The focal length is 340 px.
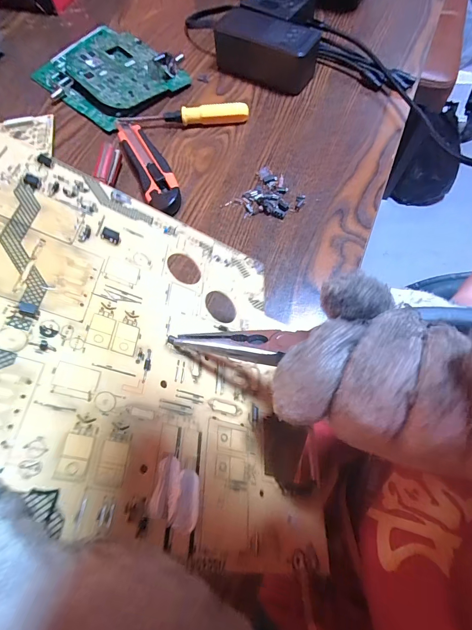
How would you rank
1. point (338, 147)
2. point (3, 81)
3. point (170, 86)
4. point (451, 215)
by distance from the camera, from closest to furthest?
point (338, 147), point (170, 86), point (3, 81), point (451, 215)

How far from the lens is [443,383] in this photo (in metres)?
0.114

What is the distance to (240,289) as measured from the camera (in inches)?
9.49

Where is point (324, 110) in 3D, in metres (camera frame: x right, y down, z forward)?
(0.113, -0.259, 0.434)

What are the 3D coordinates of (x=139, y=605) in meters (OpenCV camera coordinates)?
(-0.028, 0.085, 0.098)

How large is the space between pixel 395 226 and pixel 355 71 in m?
0.912

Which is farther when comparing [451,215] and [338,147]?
[451,215]

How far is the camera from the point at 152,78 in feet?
1.468

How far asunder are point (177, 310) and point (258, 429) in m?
0.082

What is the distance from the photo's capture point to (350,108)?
0.432 m

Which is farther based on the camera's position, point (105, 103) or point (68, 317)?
point (105, 103)

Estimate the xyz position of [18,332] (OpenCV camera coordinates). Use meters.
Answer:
(-0.092, 0.007, 0.142)

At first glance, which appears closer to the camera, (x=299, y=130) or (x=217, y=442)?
(x=217, y=442)

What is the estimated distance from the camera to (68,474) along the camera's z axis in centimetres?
12.8

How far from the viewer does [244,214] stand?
374mm

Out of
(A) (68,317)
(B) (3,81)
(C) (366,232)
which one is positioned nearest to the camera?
(A) (68,317)

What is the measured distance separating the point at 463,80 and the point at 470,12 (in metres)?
0.222

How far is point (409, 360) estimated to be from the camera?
12.2 cm

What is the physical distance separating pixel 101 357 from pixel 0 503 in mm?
69

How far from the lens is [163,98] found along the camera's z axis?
45.0 centimetres

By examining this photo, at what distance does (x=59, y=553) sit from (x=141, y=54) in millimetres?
580

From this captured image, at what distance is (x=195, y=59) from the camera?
1.612 feet

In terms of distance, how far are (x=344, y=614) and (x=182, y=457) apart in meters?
0.347
